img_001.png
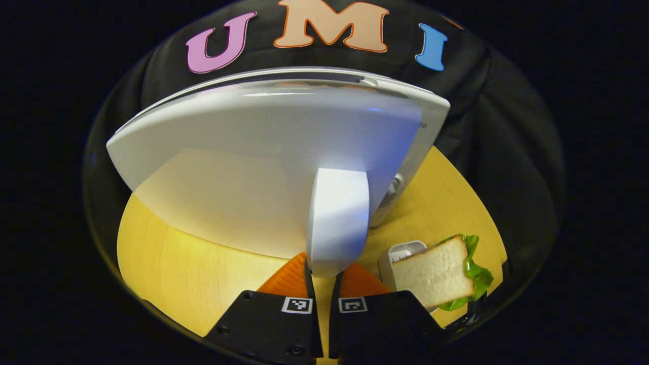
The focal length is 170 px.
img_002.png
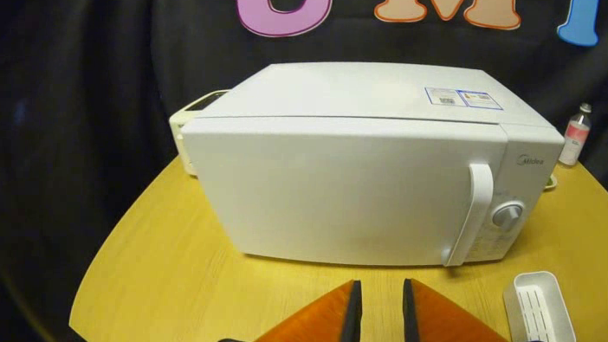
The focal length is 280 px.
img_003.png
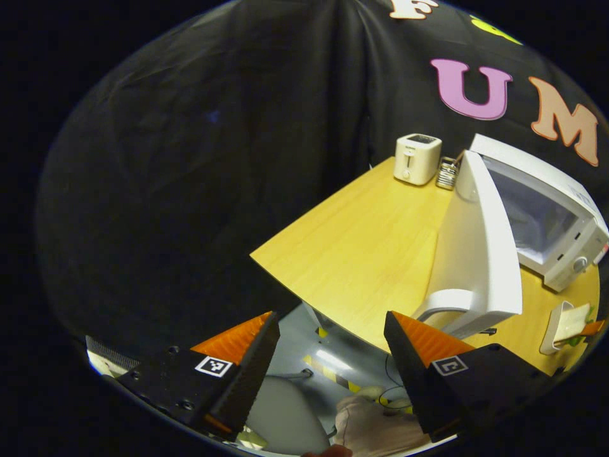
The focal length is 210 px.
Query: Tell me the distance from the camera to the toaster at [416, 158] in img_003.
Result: 51.5 cm.
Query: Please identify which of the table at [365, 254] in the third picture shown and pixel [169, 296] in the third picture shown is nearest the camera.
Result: The table at [365, 254] in the third picture shown.
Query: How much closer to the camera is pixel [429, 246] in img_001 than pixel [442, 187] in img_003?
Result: 31.2 cm.
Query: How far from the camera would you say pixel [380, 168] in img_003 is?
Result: 69.7 cm.
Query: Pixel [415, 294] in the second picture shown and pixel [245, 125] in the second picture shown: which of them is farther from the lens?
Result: Pixel [245, 125] in the second picture shown.
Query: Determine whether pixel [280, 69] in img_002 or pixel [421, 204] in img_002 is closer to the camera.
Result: Pixel [421, 204] in img_002.
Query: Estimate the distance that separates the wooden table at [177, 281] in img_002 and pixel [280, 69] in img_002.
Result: 41.9 cm.
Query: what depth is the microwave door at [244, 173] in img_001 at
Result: 7.9 cm.
